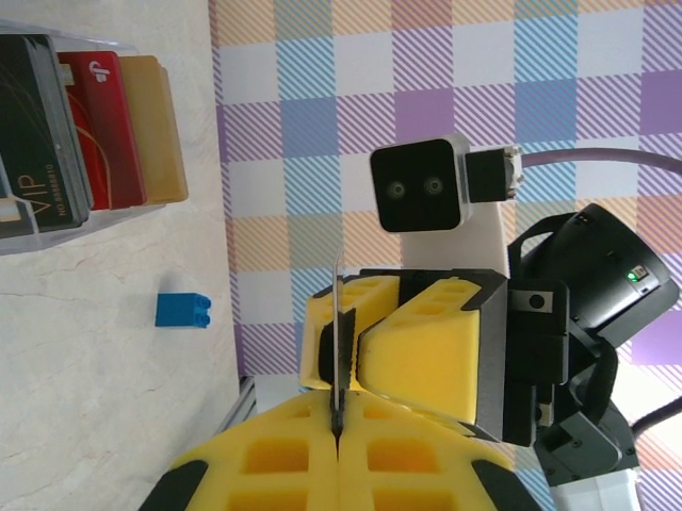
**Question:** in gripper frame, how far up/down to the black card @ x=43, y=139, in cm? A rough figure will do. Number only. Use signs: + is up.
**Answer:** +4

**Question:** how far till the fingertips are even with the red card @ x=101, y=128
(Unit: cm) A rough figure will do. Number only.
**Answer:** 18

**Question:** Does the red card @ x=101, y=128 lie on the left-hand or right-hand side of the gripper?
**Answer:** left

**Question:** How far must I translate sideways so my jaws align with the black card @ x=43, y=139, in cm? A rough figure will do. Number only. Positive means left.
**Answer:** +14

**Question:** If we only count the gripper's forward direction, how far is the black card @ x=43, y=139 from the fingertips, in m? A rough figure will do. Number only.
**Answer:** 0.13

